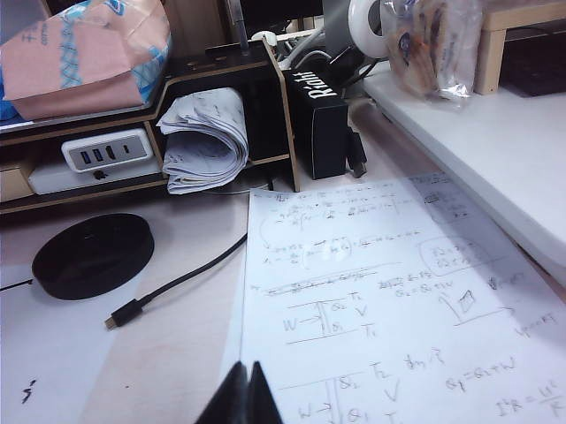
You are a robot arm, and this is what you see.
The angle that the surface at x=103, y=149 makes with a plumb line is 7°.
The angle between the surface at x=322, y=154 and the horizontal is 88°.
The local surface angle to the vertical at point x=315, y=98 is 87°.
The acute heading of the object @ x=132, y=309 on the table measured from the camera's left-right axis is 20°.
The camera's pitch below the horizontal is 33°.
